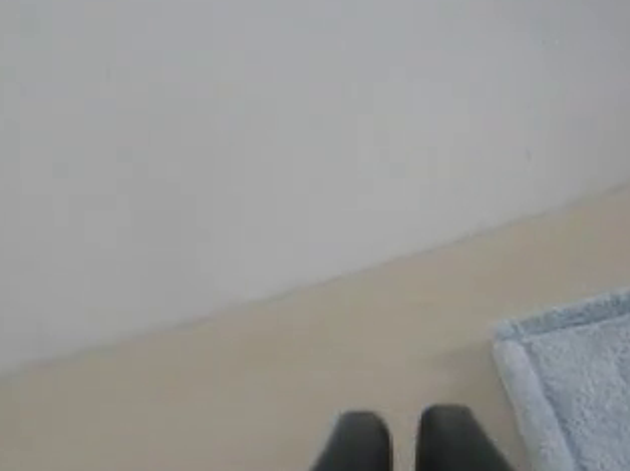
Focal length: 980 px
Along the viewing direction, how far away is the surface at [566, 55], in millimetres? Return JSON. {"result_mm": 661}
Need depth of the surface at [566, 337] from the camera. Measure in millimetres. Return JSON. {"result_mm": 547}
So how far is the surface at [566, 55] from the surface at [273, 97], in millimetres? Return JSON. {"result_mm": 200}
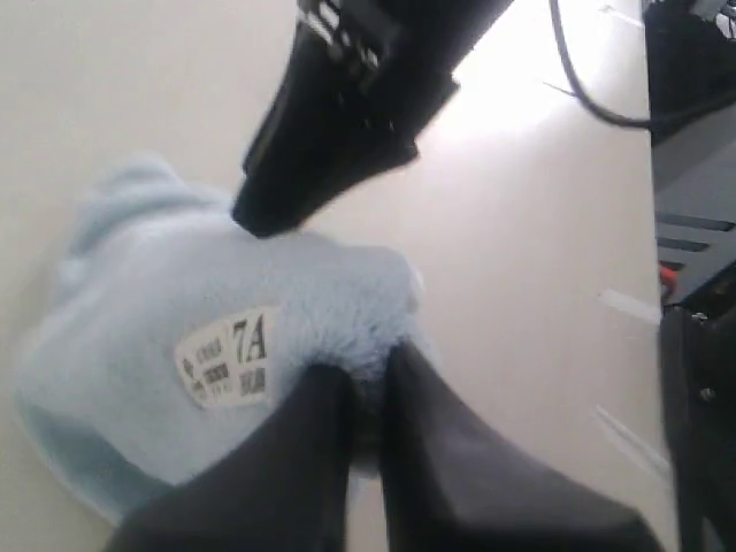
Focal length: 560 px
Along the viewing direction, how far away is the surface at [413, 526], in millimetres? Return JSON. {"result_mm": 68}
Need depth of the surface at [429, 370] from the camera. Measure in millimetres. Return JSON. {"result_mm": 98}
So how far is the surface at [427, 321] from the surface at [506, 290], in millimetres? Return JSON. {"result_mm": 85}
